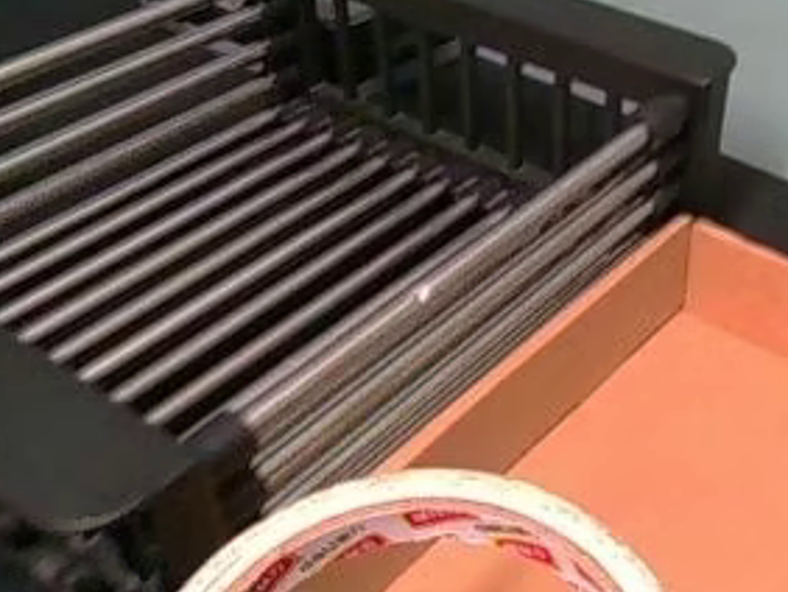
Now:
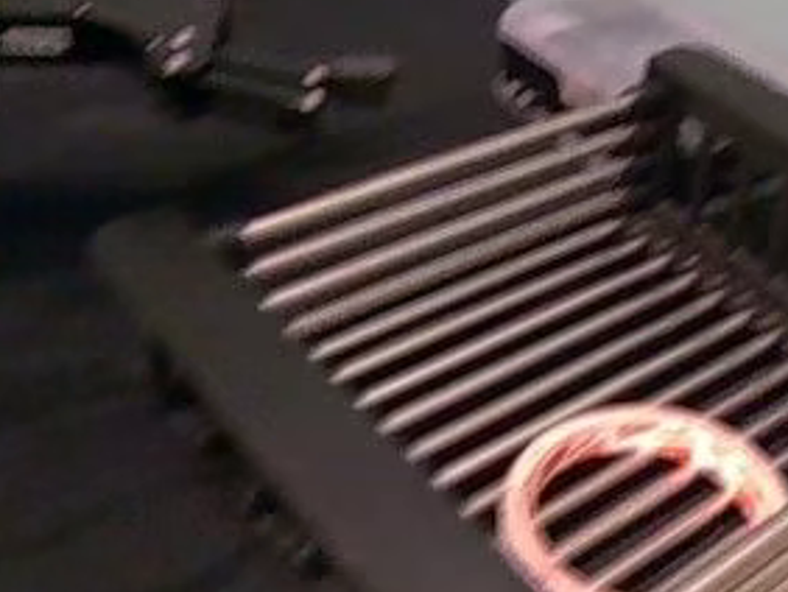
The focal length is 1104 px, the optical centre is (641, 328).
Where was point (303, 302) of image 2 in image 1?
out of view
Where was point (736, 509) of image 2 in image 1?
hidden
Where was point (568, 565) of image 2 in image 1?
hidden
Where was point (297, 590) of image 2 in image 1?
out of view
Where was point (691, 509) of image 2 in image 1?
hidden
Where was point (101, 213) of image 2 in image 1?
out of view
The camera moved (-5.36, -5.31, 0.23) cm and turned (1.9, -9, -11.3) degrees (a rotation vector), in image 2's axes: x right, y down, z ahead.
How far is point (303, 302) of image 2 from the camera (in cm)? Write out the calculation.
Same point in image 1: out of view, so can't triangulate
Estimated depth ≈ 39.6 cm
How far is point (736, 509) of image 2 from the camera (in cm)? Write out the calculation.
Same point in image 1: hidden, so can't triangulate
Estimated depth ≈ 37.8 cm
